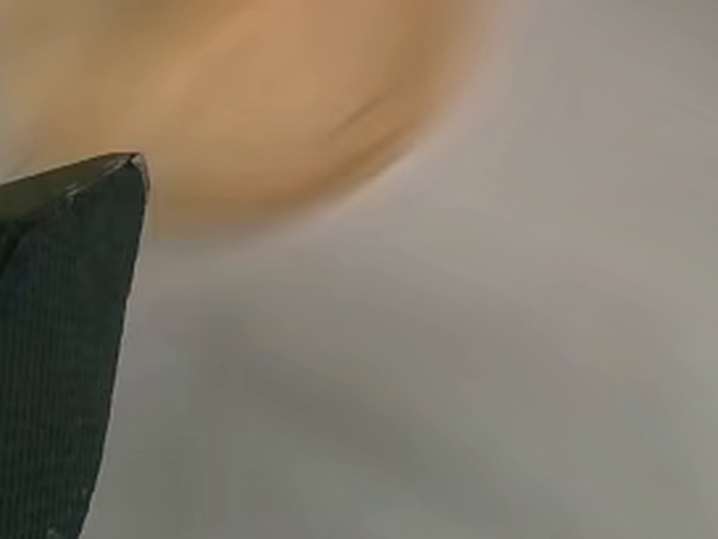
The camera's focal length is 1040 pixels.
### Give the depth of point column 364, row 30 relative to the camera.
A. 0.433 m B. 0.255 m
B. 0.255 m

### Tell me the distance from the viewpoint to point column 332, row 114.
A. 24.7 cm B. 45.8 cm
A. 24.7 cm

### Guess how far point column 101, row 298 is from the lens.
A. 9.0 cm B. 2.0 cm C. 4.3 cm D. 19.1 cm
A. 9.0 cm

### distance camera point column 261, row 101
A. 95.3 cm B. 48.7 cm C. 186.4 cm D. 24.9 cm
D. 24.9 cm

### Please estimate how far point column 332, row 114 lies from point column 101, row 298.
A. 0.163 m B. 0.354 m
A. 0.163 m

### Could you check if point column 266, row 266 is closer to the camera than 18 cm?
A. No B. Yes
A. No

